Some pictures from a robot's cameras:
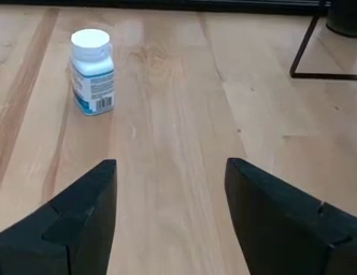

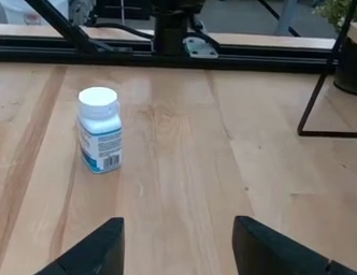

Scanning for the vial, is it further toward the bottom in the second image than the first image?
Yes.

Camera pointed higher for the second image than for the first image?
Yes.

